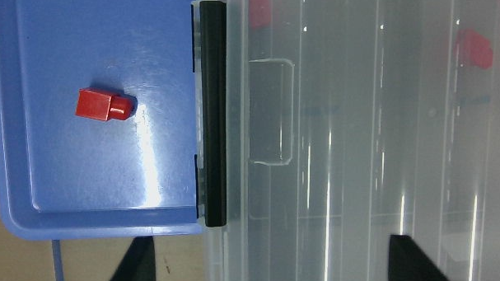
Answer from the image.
1. Is the blue tray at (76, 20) beyond where the jaws end up after a 60 cm advance along their pointing direction? (yes/no)
No.
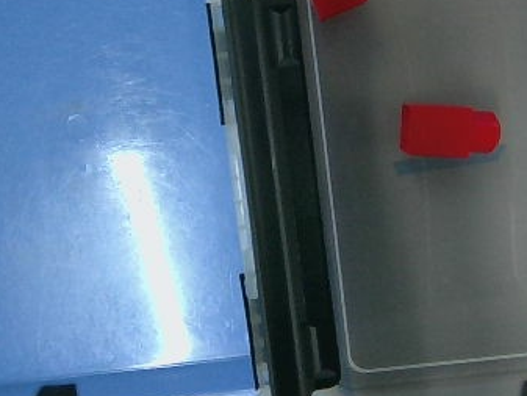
2. Is the blue tray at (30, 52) beyond where the jaws end up after a 25 cm advance along their pointing direction? (yes/no)
Yes.
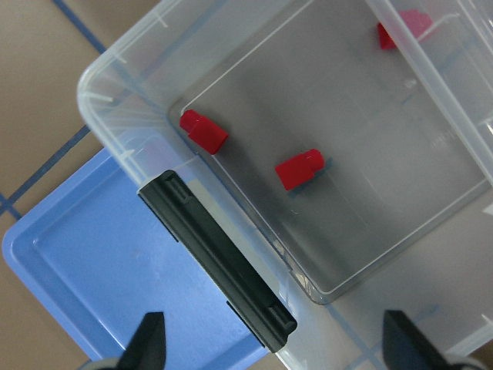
3. Is the blue tray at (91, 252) beyond where the jaws end up after a 20 cm advance along their pointing direction? (yes/no)
Yes.
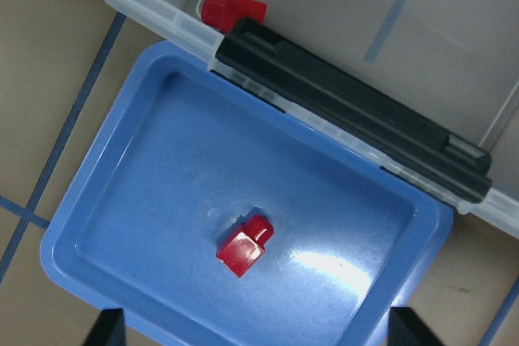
4. Is the blue tray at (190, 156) beyond where the jaws end up after a 20 cm advance along their pointing direction? (yes/no)
Yes.
